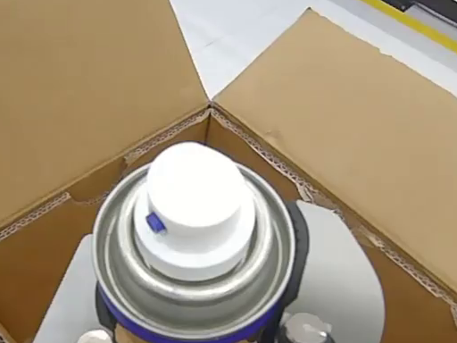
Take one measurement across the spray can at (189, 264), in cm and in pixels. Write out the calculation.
Real size ≈ 4.4 cm
Edge pixels: (117, 323), (276, 194)
Size in pixels = √((276 − 117)² + (323 − 194)²) = 205 px
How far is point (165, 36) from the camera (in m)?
0.320
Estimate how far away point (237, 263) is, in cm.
8.4
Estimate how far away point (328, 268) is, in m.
0.096
